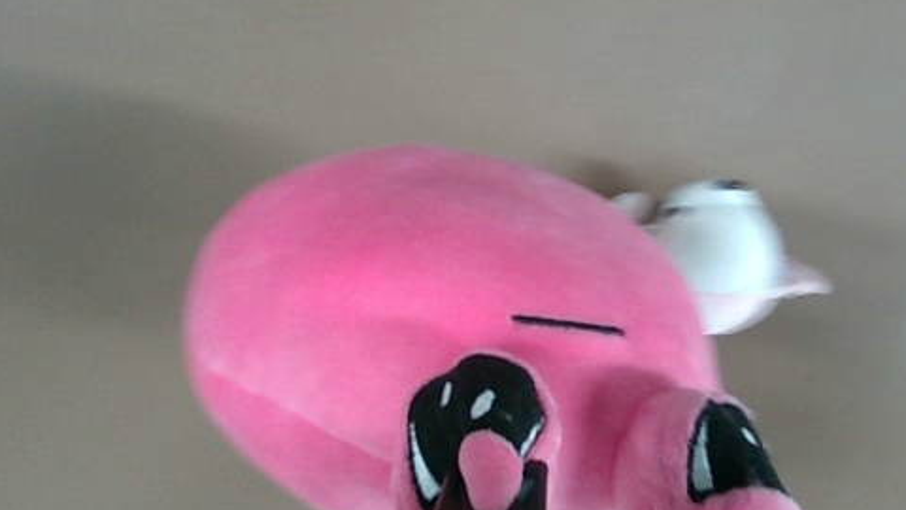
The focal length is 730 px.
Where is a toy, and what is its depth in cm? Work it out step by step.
Location: (408, 310)
Edges: (186, 302), (736, 401)
Size in pixels = √((736 − 186)² + (401 − 302)²) = 559 px
Physical size ≈ 16.2 cm
Depth = focal length × physical size / size in pixels = 730 × 16.2 / 559 = 21.2 cm
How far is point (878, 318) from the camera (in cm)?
75.9
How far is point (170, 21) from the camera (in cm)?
49.9
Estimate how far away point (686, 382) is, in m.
0.216
